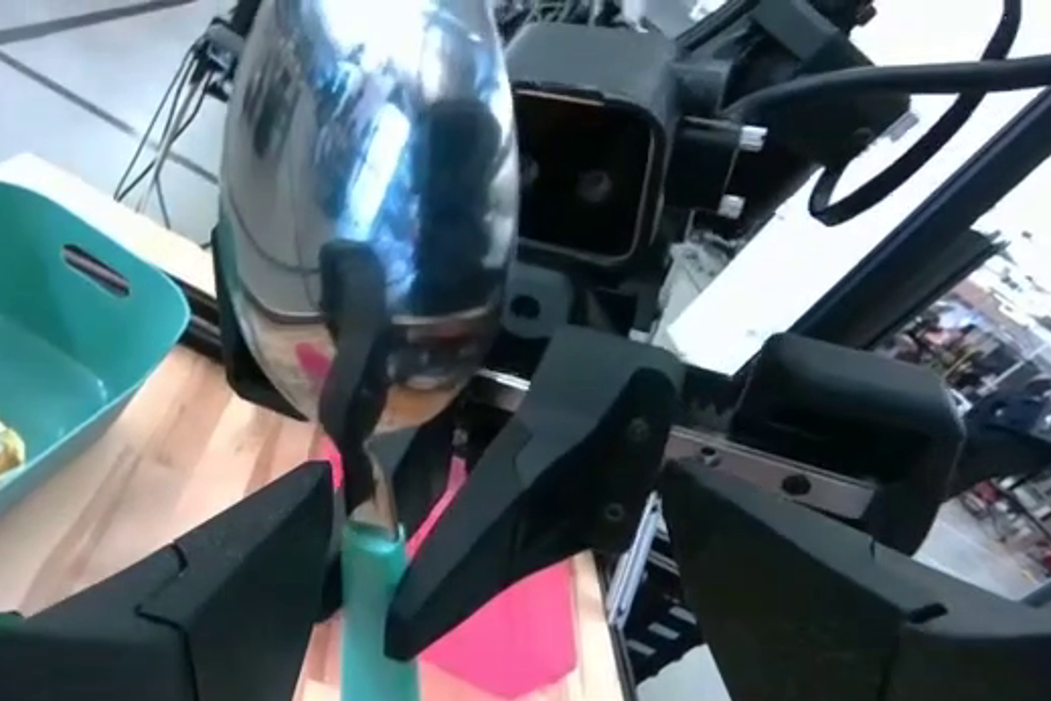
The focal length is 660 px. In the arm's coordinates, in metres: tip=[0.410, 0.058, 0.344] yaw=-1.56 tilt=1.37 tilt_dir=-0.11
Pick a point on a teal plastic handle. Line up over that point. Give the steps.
Teal plastic handle: pixel (381, 679)
Going straight down, the gripper lands at: (459, 534)
Gap right in the picture ≈ -0.001 m
Gap up in the picture ≈ -0.016 m
Picture right, in the arm's axes = (cos(yaw), sin(yaw)) = (cos(-1.56), sin(-1.56)) = (0.011, -1.000)
Picture up, in the arm's axes = (-sin(yaw), cos(yaw)) = (1.000, 0.011)
Move = gap right · picture right + gap up · picture up = -0.001 · (0.011, -1.000) + (-0.016) · (1.000, 0.011) = (-0.016, 0.001) m
New position = tip + move = (0.410, 0.058) + (-0.016, 0.001) = (0.394, 0.059) m
Length of the move = √((-0.016)² + 0.001²) = 0.016 m
Lined up before moving (within 0.02 m)? 0.016 < 0.02, so yes
